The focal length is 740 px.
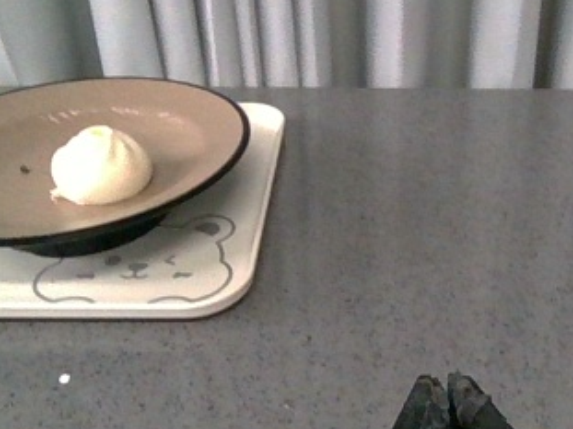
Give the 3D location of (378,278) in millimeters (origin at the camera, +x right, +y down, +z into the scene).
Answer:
(53, 37, 420)

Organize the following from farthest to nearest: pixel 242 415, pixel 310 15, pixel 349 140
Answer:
pixel 310 15, pixel 349 140, pixel 242 415

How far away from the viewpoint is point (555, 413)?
32.3 centimetres

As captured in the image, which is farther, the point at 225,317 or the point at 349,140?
the point at 349,140

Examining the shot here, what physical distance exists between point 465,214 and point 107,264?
0.744ft

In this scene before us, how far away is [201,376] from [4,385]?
9.4cm

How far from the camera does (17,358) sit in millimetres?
381

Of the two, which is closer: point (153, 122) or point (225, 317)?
point (225, 317)

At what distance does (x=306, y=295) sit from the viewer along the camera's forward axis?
41.1 centimetres

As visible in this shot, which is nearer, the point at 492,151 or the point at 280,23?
the point at 492,151

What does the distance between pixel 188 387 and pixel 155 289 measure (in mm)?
81

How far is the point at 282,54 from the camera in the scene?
670 millimetres

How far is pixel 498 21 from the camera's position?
64.5 centimetres

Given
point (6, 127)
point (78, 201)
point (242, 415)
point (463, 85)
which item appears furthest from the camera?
point (463, 85)

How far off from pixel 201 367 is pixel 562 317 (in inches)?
7.51

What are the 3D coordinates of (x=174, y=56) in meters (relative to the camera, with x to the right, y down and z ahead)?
(-0.100, -0.143, 0.680)

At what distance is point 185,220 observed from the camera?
1.589 ft

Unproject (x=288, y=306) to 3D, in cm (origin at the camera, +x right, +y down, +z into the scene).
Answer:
(0.2, 5.0, 40.2)

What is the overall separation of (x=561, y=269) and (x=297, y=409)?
18.5cm

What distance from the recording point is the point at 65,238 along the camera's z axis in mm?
382

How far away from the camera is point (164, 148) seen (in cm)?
51.6

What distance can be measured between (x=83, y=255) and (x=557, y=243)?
288 mm

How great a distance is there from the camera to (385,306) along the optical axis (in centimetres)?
39.7
